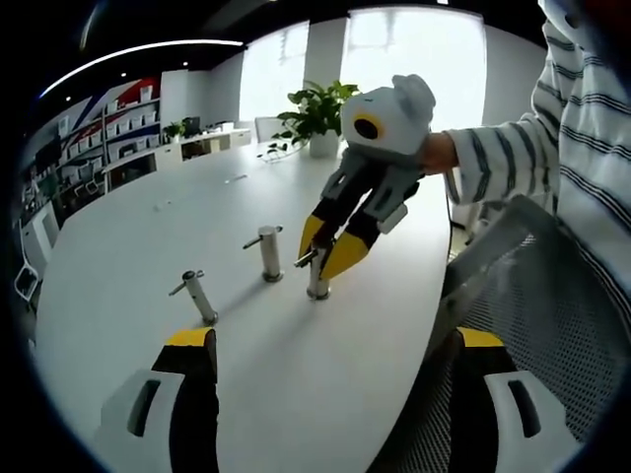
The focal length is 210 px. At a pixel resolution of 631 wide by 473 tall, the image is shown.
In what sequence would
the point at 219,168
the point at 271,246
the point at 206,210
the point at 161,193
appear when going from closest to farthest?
the point at 271,246
the point at 206,210
the point at 161,193
the point at 219,168

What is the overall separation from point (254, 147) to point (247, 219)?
3.030ft

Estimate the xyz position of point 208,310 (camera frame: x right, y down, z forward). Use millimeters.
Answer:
(-117, 68, 169)

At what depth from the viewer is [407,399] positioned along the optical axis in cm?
14.4

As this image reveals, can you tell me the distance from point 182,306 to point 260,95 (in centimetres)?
401.8

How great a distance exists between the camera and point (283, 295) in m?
0.223

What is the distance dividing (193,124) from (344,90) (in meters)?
3.378

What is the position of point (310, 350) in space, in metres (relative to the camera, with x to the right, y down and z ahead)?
(-0.018, 0.099, 0.170)

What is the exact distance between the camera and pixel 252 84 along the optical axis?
2.919 m

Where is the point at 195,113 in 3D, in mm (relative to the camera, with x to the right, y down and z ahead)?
(-3300, -3119, 3621)

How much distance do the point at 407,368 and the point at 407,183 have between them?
16.9 cm

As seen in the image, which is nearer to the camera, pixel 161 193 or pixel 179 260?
pixel 179 260

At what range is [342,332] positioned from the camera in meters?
0.189

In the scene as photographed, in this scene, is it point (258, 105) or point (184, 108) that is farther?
point (184, 108)

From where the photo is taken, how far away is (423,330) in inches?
7.52

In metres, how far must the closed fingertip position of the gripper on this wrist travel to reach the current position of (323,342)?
0.073

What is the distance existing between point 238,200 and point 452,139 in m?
0.418

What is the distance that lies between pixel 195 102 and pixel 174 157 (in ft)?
9.808

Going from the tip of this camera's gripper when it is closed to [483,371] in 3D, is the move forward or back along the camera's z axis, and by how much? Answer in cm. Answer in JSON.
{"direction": "back", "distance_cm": 6.0}

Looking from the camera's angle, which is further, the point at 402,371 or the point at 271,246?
the point at 271,246

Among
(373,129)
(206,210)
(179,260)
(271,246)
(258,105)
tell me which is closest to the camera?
(373,129)

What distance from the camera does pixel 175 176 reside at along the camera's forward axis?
1.969 feet

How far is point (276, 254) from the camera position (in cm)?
22.6

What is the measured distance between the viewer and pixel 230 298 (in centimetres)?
20.9

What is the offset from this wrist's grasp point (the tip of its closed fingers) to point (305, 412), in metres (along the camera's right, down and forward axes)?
(-0.023, 0.074, 0.005)

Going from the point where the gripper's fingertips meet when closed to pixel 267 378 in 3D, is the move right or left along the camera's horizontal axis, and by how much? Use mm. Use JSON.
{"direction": "left", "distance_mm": 56}

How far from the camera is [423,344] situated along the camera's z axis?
17.7cm
